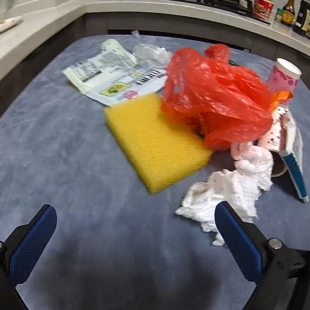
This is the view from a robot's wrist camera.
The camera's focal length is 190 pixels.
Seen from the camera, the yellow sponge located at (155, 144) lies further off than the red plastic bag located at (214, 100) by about 4 cm.
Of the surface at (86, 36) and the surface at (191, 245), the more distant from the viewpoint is the surface at (86, 36).
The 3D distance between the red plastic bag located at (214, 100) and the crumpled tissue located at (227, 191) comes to 8 cm.
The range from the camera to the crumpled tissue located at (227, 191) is 16 cm.
